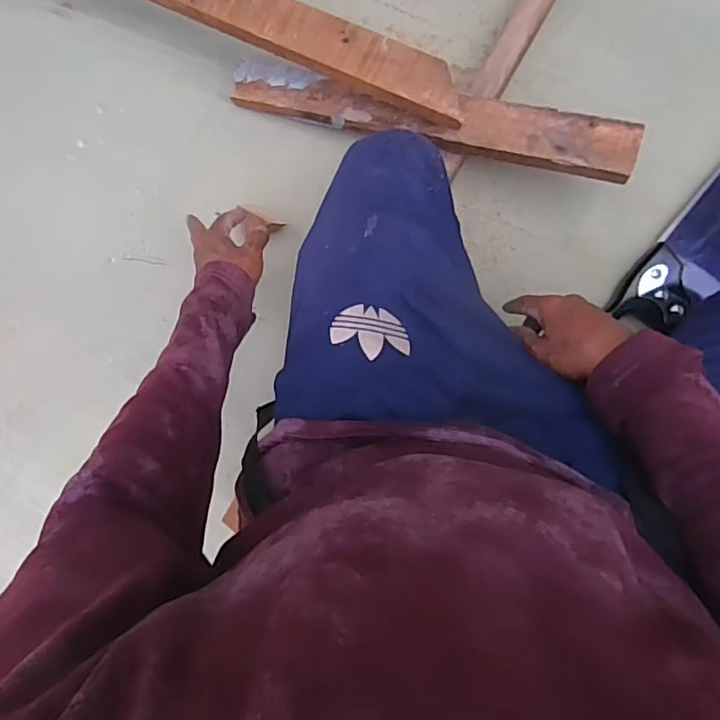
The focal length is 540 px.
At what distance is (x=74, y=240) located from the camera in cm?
73.0

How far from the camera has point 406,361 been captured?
48.2 centimetres

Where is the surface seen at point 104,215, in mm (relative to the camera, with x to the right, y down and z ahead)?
(-372, -211, 730)

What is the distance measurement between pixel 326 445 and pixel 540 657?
0.772 ft

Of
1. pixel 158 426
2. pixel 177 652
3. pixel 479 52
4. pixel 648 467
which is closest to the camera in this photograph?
pixel 177 652

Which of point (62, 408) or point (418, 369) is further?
point (62, 408)

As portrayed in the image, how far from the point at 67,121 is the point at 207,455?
1.959 feet

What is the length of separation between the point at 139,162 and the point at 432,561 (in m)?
0.683

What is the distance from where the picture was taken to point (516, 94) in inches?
27.55

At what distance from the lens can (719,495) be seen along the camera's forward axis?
15.82 inches

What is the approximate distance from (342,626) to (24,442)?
0.702 metres

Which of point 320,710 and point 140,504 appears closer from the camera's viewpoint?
point 320,710

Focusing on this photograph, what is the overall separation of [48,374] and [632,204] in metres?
0.804

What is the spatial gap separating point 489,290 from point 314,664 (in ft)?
1.893

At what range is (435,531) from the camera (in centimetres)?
29.3

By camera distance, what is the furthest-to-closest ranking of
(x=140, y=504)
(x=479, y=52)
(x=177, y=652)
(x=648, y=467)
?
(x=479, y=52), (x=648, y=467), (x=140, y=504), (x=177, y=652)

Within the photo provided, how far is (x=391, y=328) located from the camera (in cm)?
48.6

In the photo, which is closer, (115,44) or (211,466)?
(211,466)

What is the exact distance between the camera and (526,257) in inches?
27.94

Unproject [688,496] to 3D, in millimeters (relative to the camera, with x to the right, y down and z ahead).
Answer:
(221, 89, 416)

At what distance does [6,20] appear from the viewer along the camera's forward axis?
72.0cm

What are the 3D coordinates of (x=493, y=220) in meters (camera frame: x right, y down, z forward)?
(0.169, -0.185, 0.713)

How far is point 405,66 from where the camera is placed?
56.7 cm
